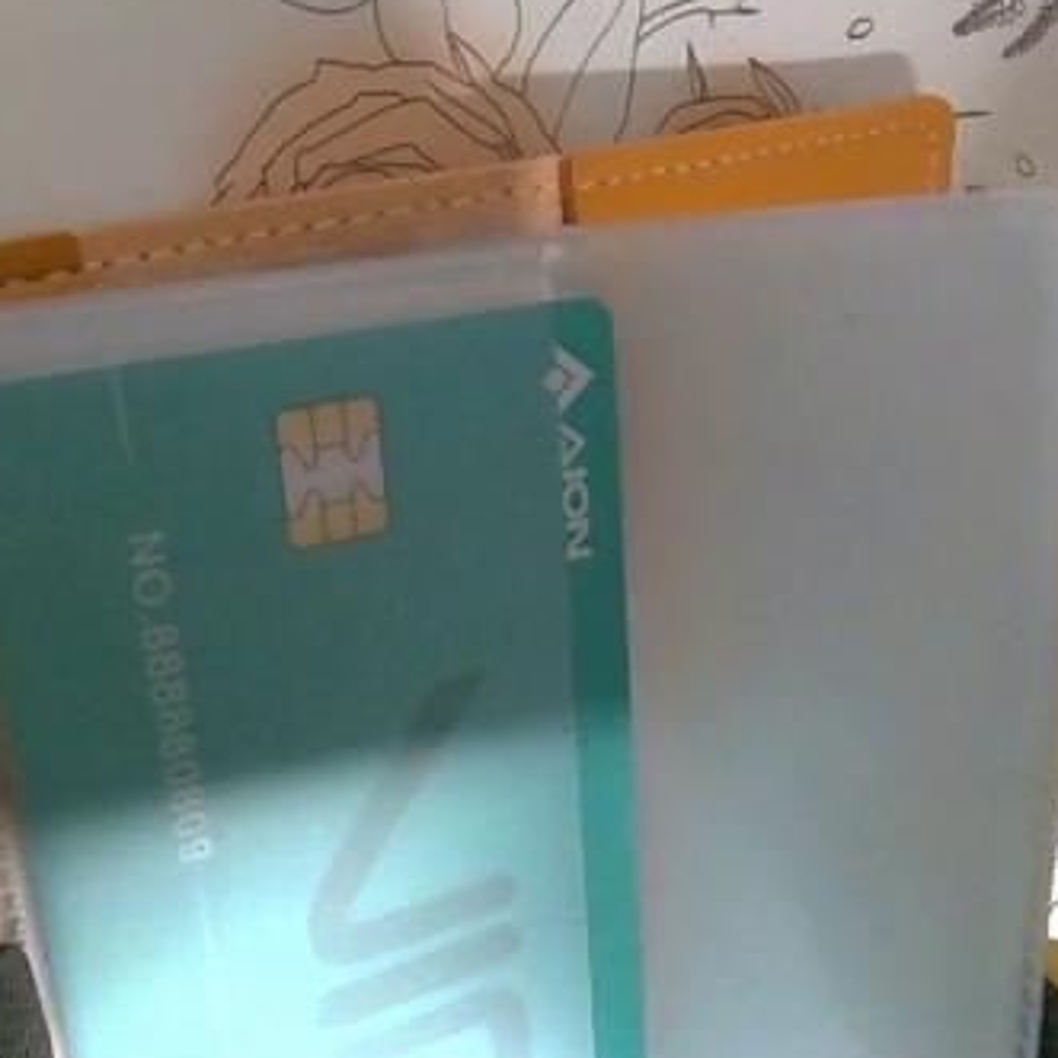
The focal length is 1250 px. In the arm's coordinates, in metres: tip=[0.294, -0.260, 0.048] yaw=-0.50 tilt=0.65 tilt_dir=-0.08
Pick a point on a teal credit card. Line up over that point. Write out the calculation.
Teal credit card: pixel (302, 768)
Spot straight below the gripper: (400, 926)
Gap right in the image ≈ -0.009 m
Gap up in the image ≈ 0.016 m
Image right, in the arm's axes = (cos(yaw), sin(yaw)) = (cos(-0.50), sin(-0.50)) = (0.878, -0.479)
Image up, in the arm's axes = (-sin(yaw), cos(yaw)) = (0.479, 0.878)
Move = gap right * image right + gap up * image up = -0.009 * (0.878, -0.479) + 0.016 * (0.479, 0.878) = (0.000, 0.018) m
New position = tip + move = (0.294, -0.260) + (0.000, 0.018) = (0.294, -0.242) m
Distance to move = sqrt(0.000^2 + 0.018^2) = 0.018 m
Lined up already (within 0.02 m)? 0.018 < 0.02, so yes
